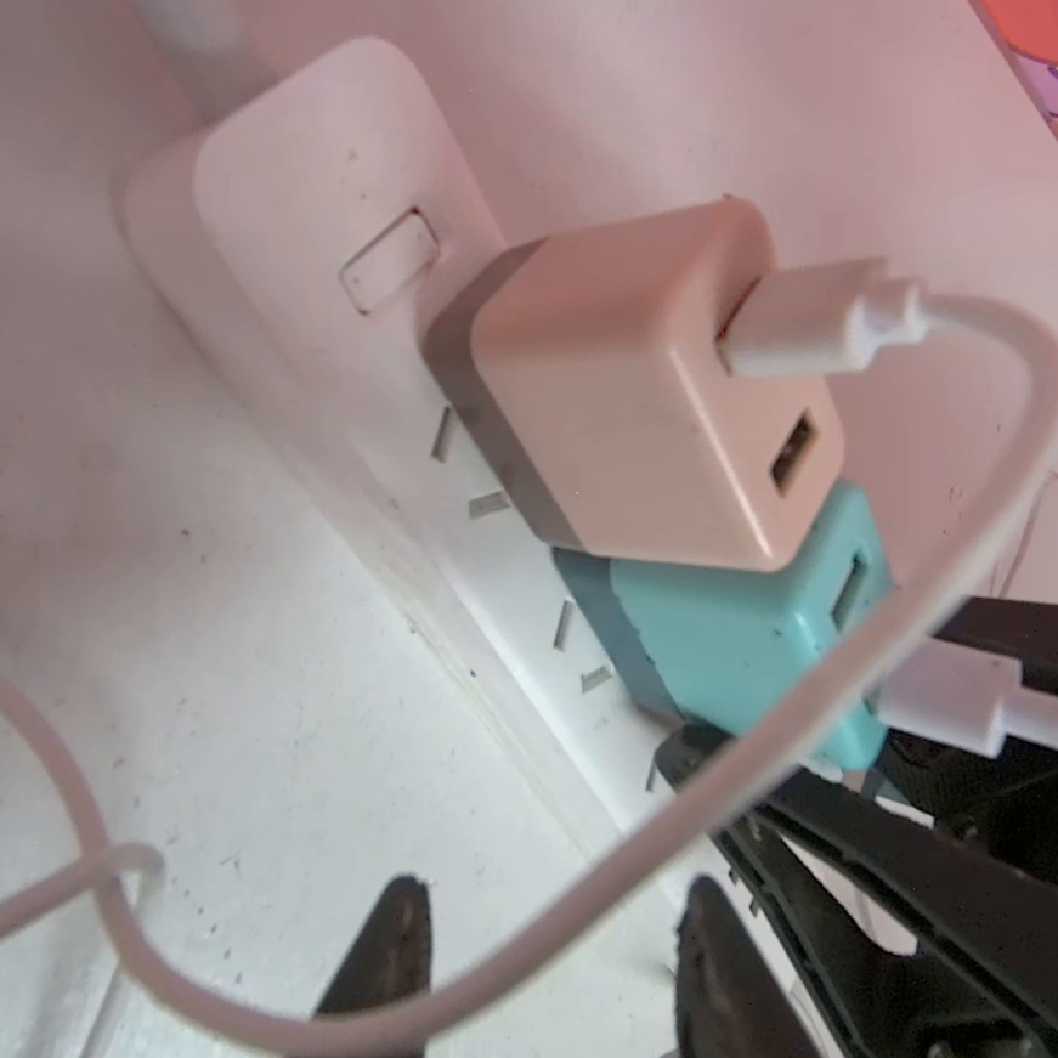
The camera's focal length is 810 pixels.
Query: Should I advise someone starting from the peach-pink plastic charger to search to the right in the image for the white USB plug?
Result: yes
Query: If a laser pointer's dot moved from the peach-pink plastic charger to the white USB plug on a screen displaying this picture, would it travel left or right?
Result: right
Query: If this photo were flipped vertically, which side would the long white plastic power strip be on, left or right?
Result: left
Query: Rotating the image by a full turn, which half holds the long white plastic power strip, left or right?
Result: left
Query: Cutting away the image from the top down, is the peach-pink plastic charger gone before the long white plastic power strip?
Result: no
